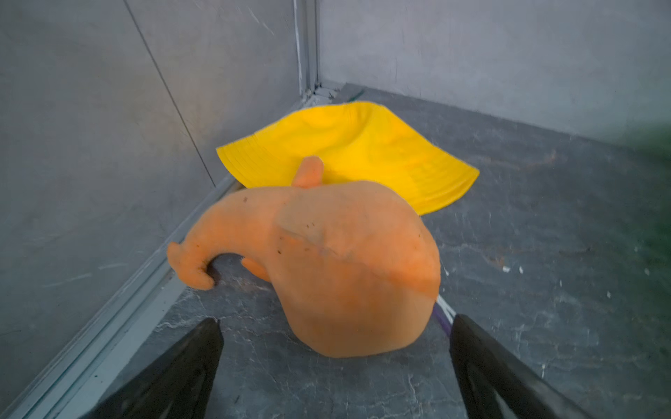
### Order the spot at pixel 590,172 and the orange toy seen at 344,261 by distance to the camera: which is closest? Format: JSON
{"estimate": "orange toy seen at 344,261"}

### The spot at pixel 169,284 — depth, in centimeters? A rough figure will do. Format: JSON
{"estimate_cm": 21}

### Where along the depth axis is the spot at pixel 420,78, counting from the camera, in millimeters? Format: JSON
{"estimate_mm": 403}

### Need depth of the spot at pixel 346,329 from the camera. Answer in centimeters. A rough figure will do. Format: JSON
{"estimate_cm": 13}

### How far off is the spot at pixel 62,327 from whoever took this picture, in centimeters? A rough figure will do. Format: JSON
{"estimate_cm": 20}

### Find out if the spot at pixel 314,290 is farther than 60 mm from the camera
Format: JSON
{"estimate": true}

